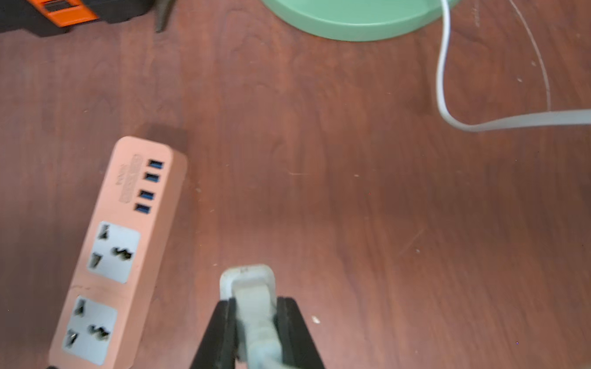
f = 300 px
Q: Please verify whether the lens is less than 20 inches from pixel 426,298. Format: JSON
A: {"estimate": true}
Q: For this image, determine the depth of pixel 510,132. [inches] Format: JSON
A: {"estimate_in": 9.6}
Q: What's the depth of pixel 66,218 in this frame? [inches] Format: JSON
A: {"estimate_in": 9.6}
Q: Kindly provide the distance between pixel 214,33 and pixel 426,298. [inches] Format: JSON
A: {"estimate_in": 10.5}
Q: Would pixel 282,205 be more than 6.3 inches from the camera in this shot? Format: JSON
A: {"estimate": true}
